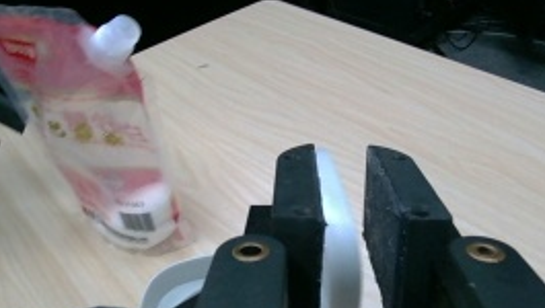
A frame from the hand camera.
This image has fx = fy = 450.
Estimate depth: the spot at pixel (x=29, y=187). Answer in metres.
=> 0.458 meters.
How far from the camera would you say the spot at pixel (x=535, y=77) is, in metres?
=> 1.605 meters.
Of the spot at pixel (x=173, y=64) and the spot at pixel (x=434, y=265), which has the smaller depth?
=> The spot at pixel (x=434, y=265).
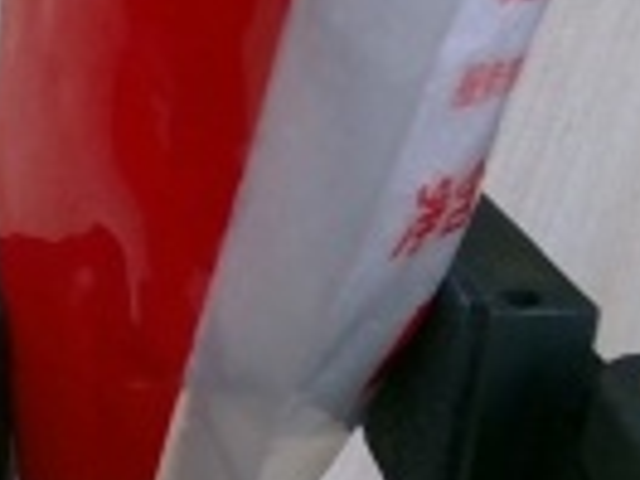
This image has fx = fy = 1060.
Estimate depth: the pouch @ (x=181, y=84). Answer in metres.
=> 0.066 meters.
How far from the camera would you say the spot at pixel (x=438, y=210) is, in metres?
=> 0.077 meters.
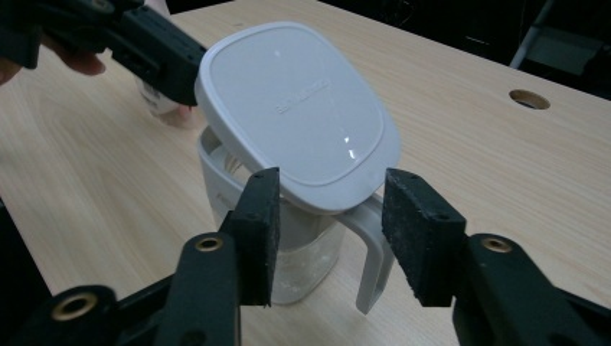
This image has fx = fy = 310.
Estimate depth: the handle @ (x=371, y=253). Answer in metres.
=> 0.138 meters.
How far from the camera would you say the spot at pixel (x=597, y=244) is, in metres?
=> 0.251 meters.
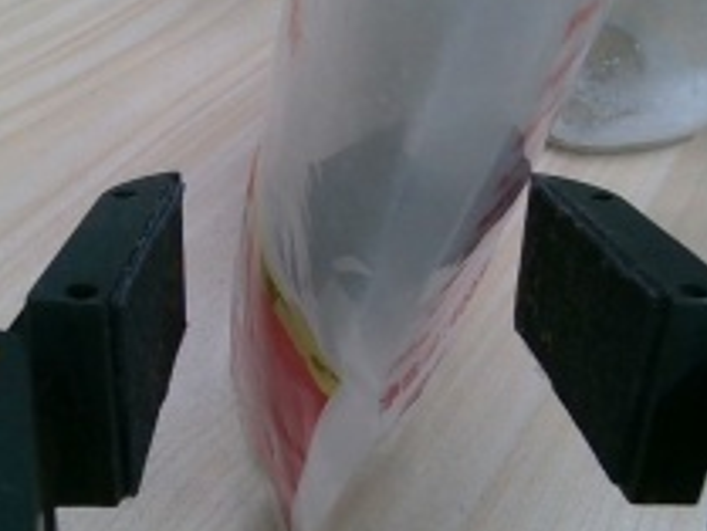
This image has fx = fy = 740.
Estimate depth: the pouch @ (x=400, y=167). Answer in metres.
=> 0.089 meters.
How far from the camera would you say the spot at pixel (x=668, y=174) is, in metres?
=> 0.221 meters.
